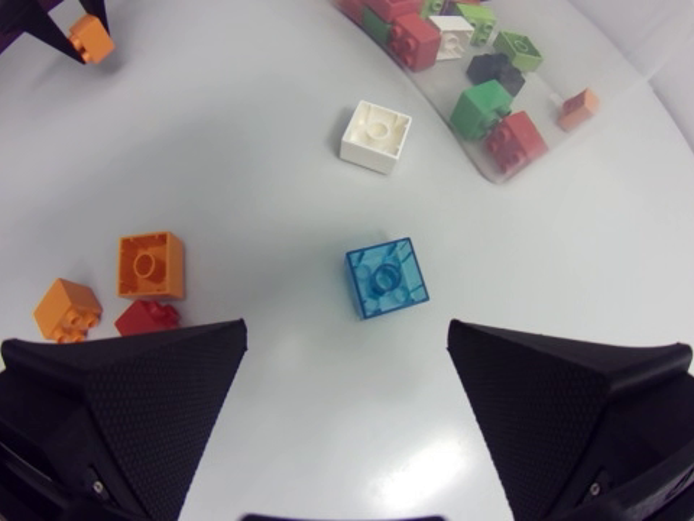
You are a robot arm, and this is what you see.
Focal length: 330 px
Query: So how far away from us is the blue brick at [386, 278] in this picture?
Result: 15.2 cm
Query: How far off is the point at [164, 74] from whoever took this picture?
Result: 19.7 cm
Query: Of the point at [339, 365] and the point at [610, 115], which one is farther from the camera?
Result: The point at [610, 115]
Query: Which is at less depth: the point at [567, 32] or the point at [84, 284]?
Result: The point at [567, 32]
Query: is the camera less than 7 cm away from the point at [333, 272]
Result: No
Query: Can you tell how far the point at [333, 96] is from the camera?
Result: 19.8 cm
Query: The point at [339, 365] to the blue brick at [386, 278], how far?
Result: 5.0 cm
